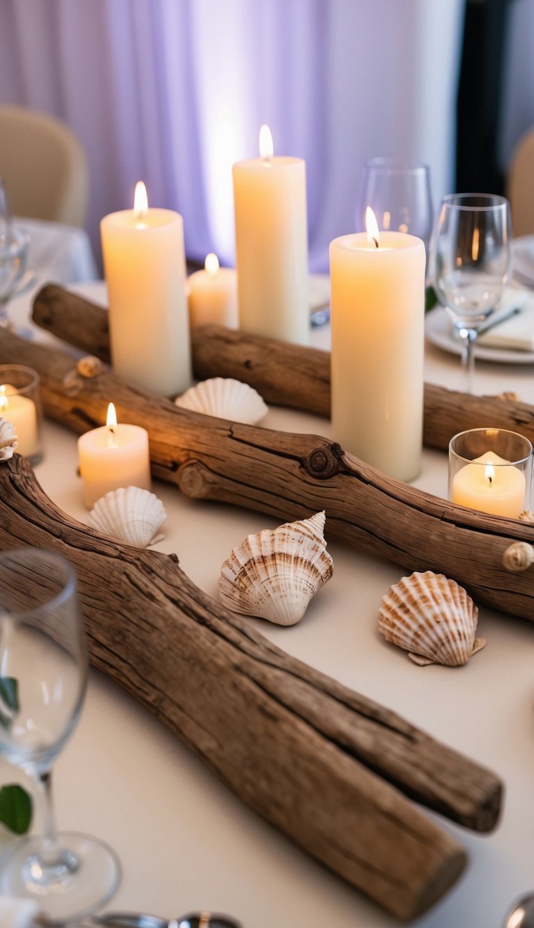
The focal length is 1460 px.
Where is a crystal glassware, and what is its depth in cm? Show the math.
Position in the image: (472, 262)
Edges: (468, 392), (475, 193)
Size in the image = sqrt((475 - 468)**2 + (392 - 193)**2) = 199 px
Physical size ~ 15.8 cm
Distance from the camera = focal length * physical size / size in the image = 1460 * 15.8 / 199 = 115.9 cm
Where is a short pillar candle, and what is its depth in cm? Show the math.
Position in the image: (113, 459)
Edges: (86, 506), (133, 425)
Size in the image = sqrt((133 - 86)**2 + (506 - 425)**2) = 94 px
Physical size ~ 7.0 cm
Distance from the camera = focal length * physical size / size in the image = 1460 * 7.0 / 94 = 108.7 cm
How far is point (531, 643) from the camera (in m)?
0.947
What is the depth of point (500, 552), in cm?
95.3
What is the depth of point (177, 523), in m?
1.094
